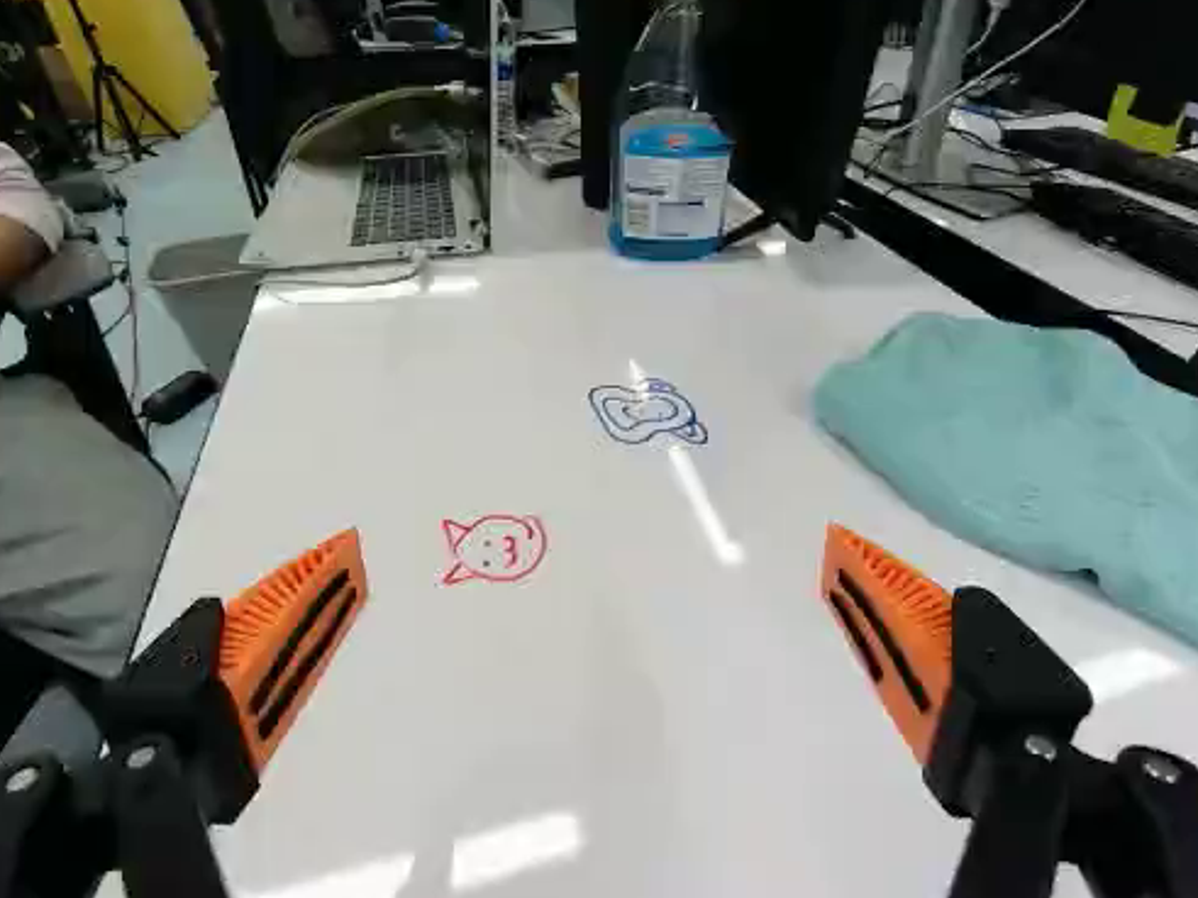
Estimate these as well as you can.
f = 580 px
> So which is further, the open laptop or the loopy blue drawing?
The open laptop.
> Looking at the picture, what's the actual width of the loopy blue drawing?
Around 66 millimeters.
> Give me the range from the camera to the spray bottle.
Around 509 millimeters.
